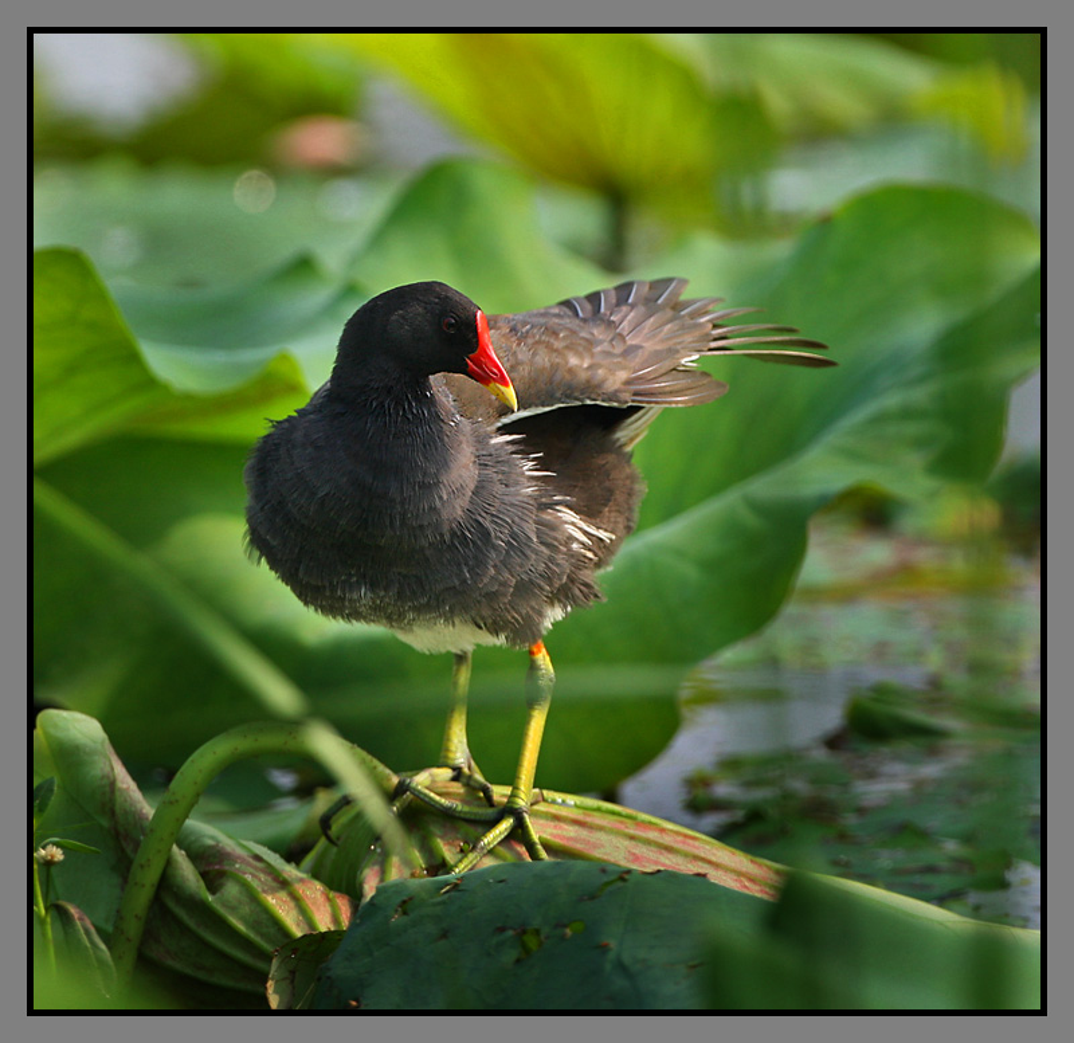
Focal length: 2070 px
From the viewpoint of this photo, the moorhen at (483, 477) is 73.4 cm away.
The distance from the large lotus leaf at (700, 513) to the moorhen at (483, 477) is 14.8 cm.
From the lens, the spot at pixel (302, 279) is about 98.1 cm away.
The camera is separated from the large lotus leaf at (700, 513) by 85.4 cm.
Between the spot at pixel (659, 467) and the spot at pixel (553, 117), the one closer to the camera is the spot at pixel (659, 467).
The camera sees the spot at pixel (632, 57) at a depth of 113.3 cm.
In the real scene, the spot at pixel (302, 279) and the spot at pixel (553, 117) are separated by 29.8 cm, point to point.
